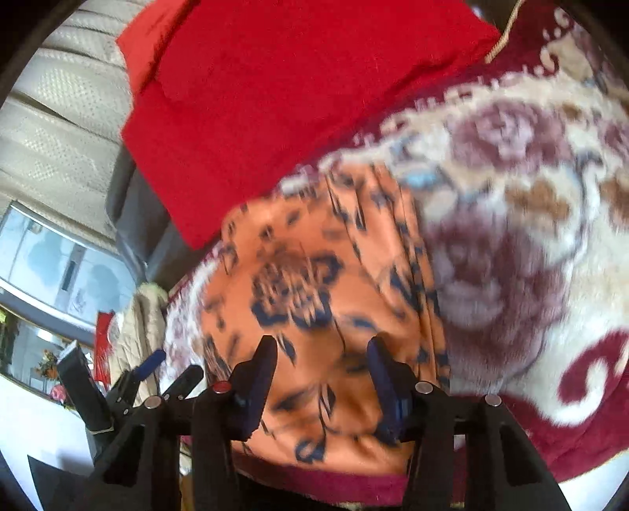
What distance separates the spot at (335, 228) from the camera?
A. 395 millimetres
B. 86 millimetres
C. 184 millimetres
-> C
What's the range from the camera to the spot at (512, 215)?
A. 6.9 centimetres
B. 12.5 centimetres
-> B
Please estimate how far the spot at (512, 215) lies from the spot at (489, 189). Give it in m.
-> 0.030 metres
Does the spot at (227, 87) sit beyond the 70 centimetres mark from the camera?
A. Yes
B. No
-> B
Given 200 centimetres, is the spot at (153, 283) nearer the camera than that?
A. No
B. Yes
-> B
